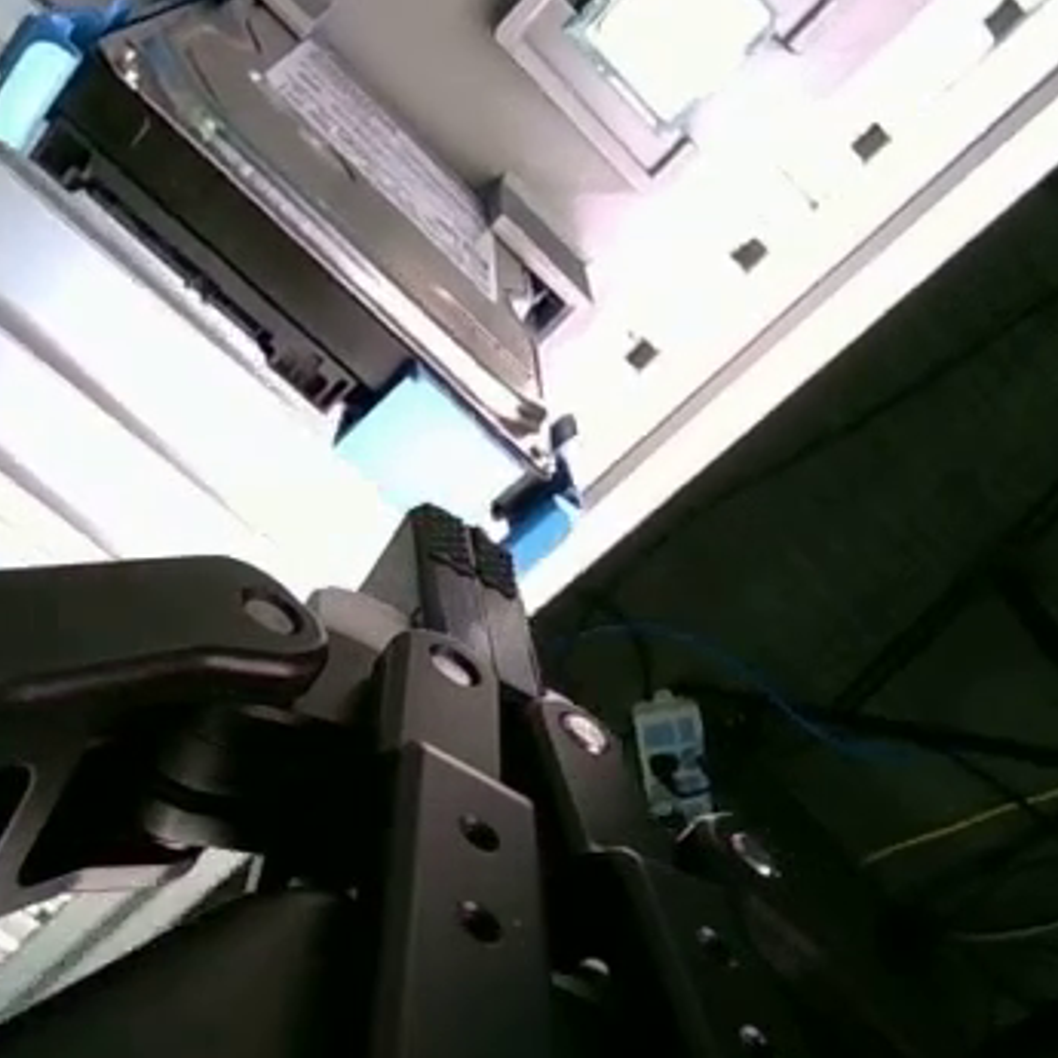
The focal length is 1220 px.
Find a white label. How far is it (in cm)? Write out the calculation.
Location: (320, 111)
Edges: (286, 58), (496, 264)
Apparent size = √((496 − 286)² + (264 − 58)²) = 294 px
Actual size ≈ 6.2 cm
Distance = focal length × actual size ÷ apparent size = 1220 × 6.2 ÷ 294 = 25.7 cm
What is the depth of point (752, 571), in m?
1.30
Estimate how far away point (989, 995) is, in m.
1.61
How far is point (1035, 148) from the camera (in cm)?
31.7
